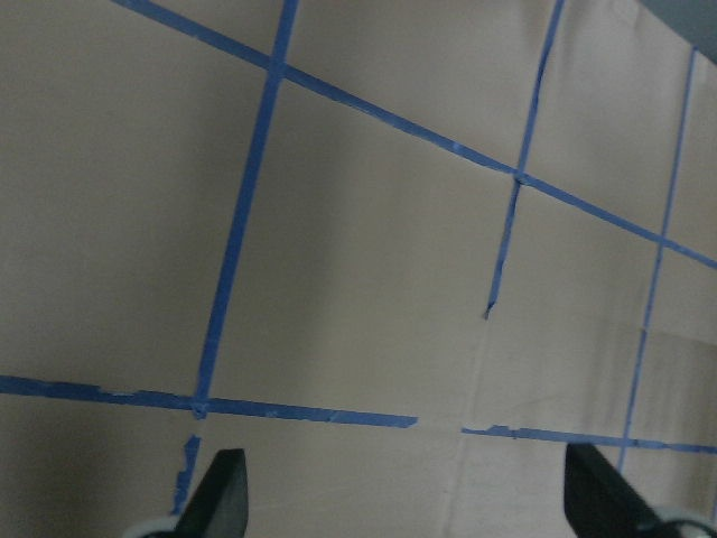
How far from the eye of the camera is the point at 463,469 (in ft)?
1.572

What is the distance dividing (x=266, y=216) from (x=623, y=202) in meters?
0.393

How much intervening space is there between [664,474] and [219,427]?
57.6 centimetres

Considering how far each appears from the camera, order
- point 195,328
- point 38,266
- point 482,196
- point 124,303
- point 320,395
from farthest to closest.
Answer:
point 482,196 → point 320,395 → point 195,328 → point 124,303 → point 38,266

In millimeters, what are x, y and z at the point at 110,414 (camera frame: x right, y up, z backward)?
(-162, -92, -329)

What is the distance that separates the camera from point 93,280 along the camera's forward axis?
0.317 meters

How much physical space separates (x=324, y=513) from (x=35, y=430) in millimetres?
216

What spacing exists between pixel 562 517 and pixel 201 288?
17.98 inches

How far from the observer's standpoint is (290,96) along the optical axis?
367 mm

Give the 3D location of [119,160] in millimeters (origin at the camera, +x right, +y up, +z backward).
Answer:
(-151, 65, -318)

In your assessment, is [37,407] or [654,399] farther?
[654,399]

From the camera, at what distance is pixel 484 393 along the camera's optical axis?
0.483m

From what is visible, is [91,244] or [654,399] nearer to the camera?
[91,244]

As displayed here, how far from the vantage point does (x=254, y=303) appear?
369 mm

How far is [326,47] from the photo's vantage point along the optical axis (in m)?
0.377

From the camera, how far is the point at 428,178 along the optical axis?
1.416 feet

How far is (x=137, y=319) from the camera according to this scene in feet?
1.088

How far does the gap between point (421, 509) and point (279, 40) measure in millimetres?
397

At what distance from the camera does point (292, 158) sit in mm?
372

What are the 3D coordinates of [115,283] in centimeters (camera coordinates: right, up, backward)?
(-15.5, -0.9, -32.3)

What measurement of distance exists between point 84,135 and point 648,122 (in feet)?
1.767

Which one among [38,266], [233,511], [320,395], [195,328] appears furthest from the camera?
[320,395]

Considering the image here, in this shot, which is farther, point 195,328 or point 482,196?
point 482,196
